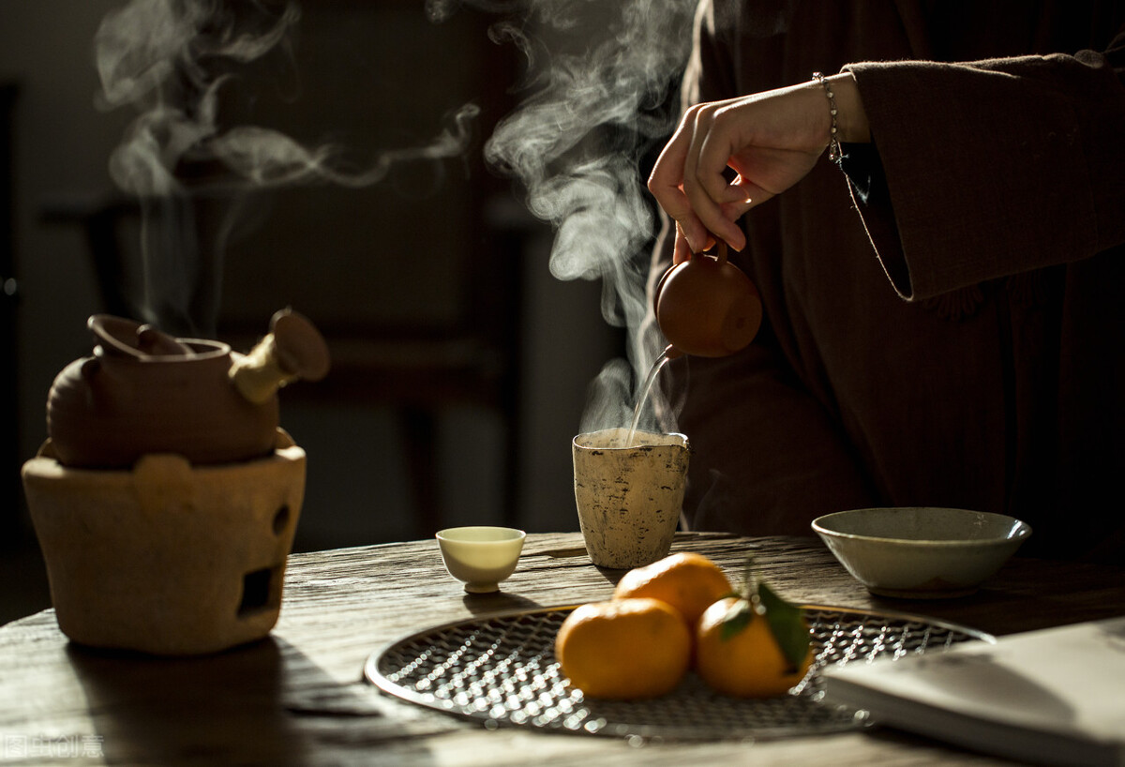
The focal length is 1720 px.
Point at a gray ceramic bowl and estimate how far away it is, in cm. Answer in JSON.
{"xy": [921, 548], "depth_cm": 96.2}
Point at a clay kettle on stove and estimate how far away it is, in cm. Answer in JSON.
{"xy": [175, 393], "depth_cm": 86.1}
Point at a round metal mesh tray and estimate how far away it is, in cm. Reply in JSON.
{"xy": [544, 697], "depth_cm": 81.5}
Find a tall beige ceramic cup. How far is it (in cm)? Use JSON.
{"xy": [629, 494], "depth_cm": 109.1}
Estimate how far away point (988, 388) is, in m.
1.35
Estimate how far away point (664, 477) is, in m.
1.10
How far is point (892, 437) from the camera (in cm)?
139.9
